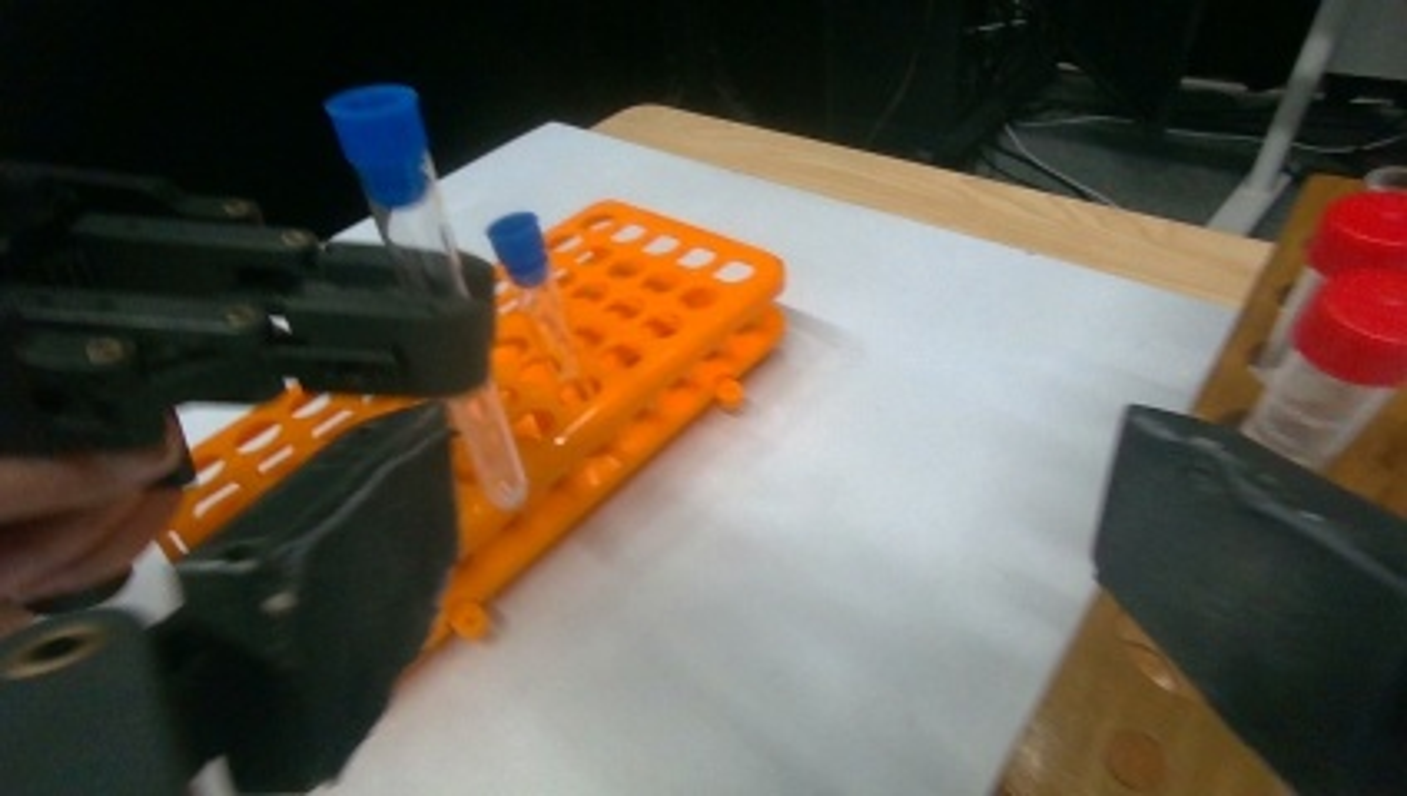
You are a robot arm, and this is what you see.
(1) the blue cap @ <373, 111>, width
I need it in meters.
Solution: approximately 0.015 meters
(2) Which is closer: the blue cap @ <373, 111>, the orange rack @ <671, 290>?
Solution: the blue cap
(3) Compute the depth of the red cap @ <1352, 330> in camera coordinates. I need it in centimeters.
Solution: approximately 12.5 centimeters
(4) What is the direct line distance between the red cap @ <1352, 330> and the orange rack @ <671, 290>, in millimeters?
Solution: approximately 236 millimeters
